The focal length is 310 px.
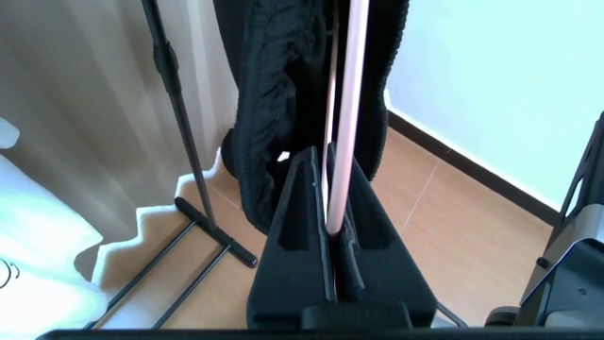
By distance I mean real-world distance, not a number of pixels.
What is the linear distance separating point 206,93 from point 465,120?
1.022 metres

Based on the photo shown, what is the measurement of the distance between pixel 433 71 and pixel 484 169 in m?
0.488

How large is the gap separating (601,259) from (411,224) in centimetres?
99.2

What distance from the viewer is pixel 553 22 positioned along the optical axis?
0.883 m

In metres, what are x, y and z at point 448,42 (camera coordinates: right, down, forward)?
(0.539, -0.459, 1.102)

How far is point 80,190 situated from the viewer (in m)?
0.734

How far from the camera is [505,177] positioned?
1299mm

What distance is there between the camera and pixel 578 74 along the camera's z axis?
922mm

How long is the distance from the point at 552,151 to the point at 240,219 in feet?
3.919

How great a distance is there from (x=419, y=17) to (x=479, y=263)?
95.9 centimetres

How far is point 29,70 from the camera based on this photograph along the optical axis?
0.571 metres

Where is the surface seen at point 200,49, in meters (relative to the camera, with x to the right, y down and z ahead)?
(-0.271, -0.326, 0.834)

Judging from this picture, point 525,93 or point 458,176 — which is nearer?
point 525,93

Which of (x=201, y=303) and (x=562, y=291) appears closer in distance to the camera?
(x=562, y=291)

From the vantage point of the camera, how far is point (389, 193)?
1321 mm

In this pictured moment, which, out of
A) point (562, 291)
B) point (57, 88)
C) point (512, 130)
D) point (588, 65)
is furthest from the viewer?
point (512, 130)

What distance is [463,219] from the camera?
1.281 meters

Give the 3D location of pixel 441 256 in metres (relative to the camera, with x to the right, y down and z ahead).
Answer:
(0.549, 0.340, 1.183)

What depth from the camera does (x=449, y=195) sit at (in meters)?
1.343

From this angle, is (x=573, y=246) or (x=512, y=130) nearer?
(x=573, y=246)

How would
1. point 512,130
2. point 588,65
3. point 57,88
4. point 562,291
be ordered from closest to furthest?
point 562,291
point 57,88
point 588,65
point 512,130

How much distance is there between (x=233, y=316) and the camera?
3.309 feet

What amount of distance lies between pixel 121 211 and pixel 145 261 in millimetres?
231
